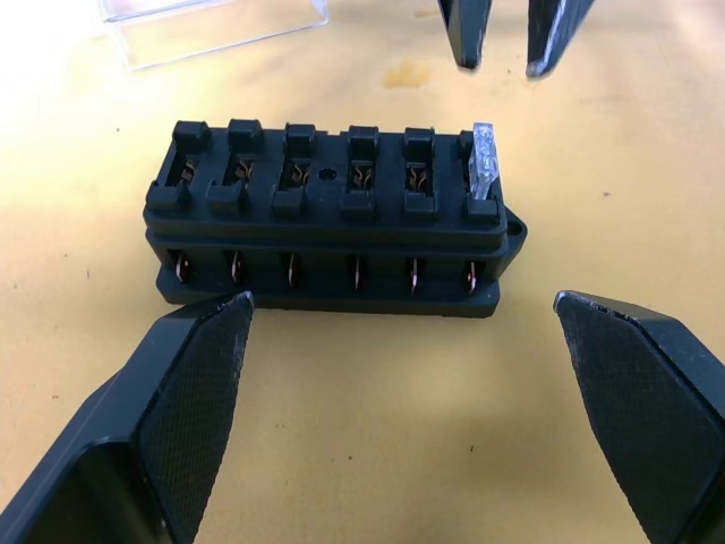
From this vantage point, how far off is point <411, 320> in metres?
Its depth is about 0.123 m.
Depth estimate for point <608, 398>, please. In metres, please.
Point <608, 398> sits about 0.081 m away.
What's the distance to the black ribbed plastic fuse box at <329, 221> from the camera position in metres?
Its depth is about 0.108 m.
